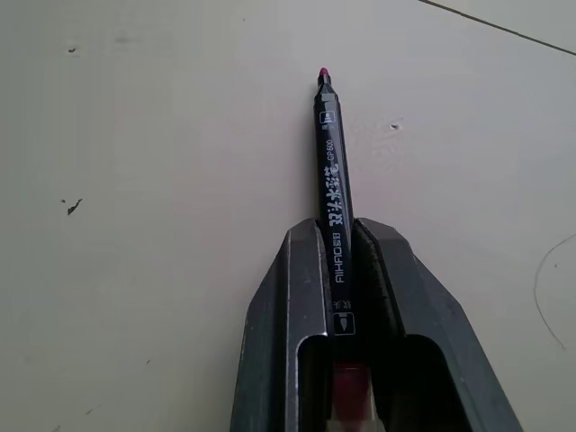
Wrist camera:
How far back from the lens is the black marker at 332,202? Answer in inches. 3.8 inches.
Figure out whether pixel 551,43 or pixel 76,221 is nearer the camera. Pixel 76,221.
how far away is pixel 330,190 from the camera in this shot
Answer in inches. 3.9 inches.
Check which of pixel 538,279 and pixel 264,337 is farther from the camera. Pixel 538,279.
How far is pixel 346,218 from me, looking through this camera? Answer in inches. 3.7 inches.
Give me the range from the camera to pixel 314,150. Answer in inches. 4.7 inches.
